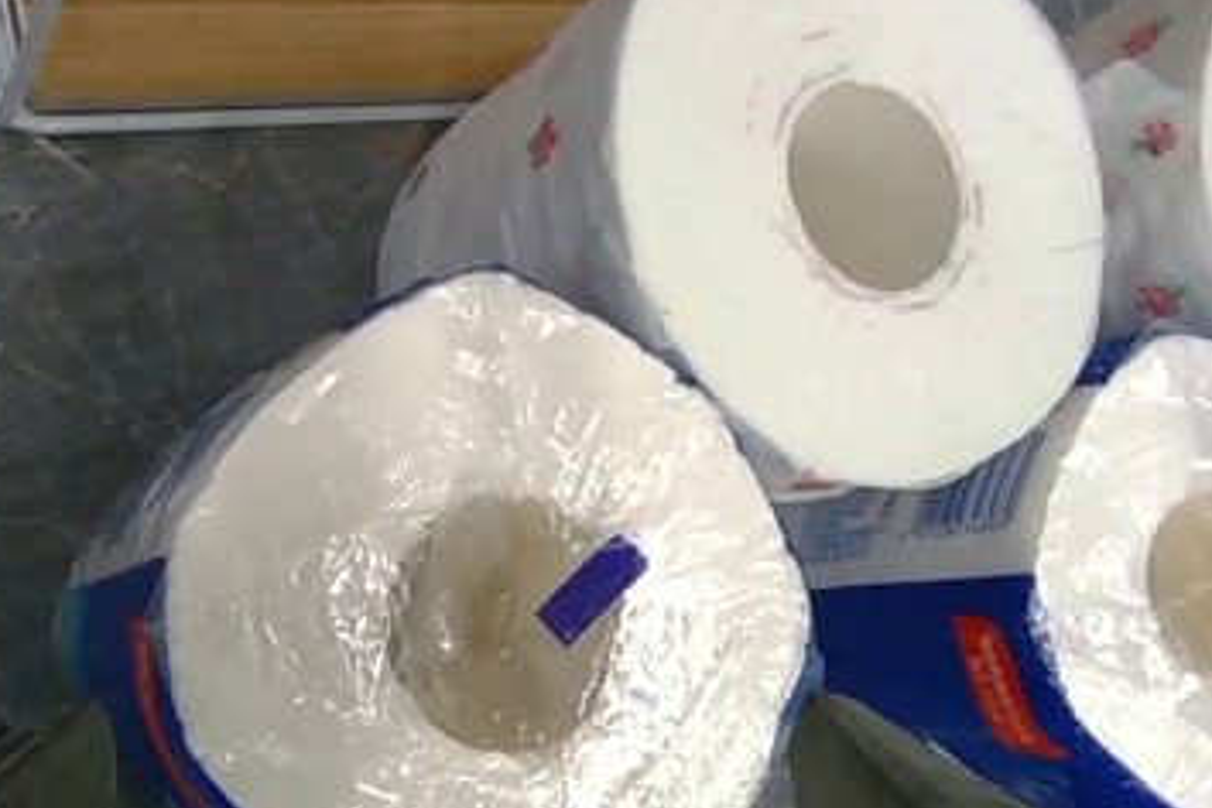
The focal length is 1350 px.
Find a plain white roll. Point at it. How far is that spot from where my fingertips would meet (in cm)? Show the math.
Where the fingertips would meet: at (448, 735), depth ≈ 14.9 cm
Plain white roll: at (799, 152), depth ≈ 23.3 cm
Ahead = object depth - fingertip depth = 23.3 - 14.9 = 8.4 cm
Right of the fingertips ≈ 6.0 cm
Down from the fingertips ≈ -9.1 cm
Total distance = √(ahead² + right² + down²) = √(8.4² + 6.0² + (-9.1)²) = 13.8 cm
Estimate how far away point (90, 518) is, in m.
0.29
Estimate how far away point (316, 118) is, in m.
0.31
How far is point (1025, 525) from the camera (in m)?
0.26
